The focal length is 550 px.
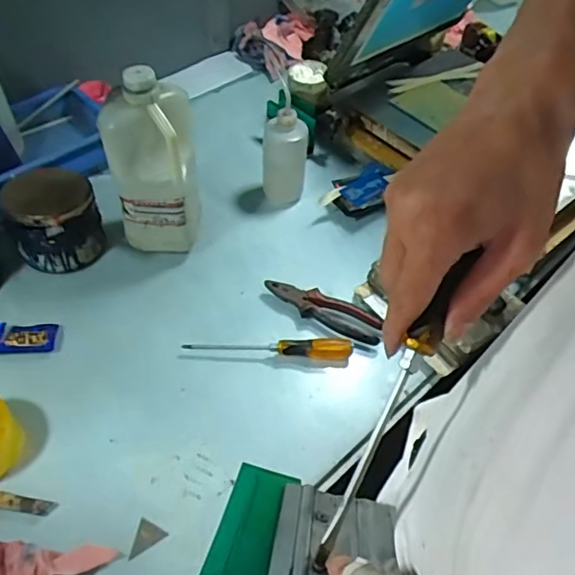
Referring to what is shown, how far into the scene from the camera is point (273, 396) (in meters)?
0.778

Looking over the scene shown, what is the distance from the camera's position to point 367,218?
989mm

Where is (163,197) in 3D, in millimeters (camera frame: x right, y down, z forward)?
(-184, -134, 823)

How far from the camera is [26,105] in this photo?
1065 millimetres

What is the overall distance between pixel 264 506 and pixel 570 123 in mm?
306

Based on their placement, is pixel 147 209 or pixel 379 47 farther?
pixel 379 47

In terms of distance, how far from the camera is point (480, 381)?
0.337m

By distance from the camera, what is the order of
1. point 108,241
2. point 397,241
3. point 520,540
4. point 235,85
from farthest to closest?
point 235,85
point 108,241
point 397,241
point 520,540

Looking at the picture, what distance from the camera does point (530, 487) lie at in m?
0.239

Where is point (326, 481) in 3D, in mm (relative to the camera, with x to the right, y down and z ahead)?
(49, 248, 710)

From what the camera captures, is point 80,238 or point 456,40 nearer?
point 80,238

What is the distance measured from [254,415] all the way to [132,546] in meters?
0.217

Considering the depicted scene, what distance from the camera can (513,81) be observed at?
0.287 metres

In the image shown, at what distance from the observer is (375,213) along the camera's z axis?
0.986 meters

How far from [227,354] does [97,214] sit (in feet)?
1.092

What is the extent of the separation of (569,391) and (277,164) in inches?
29.86

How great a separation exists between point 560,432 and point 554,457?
0.034 ft

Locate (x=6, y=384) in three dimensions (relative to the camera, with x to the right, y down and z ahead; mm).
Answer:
(-384, 132, 755)

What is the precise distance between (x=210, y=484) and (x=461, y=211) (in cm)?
54.2

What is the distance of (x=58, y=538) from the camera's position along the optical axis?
63.8 centimetres

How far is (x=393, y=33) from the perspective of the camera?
1004 millimetres

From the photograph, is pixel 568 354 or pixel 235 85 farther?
pixel 235 85

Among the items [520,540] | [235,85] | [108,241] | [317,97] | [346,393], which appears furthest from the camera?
[235,85]
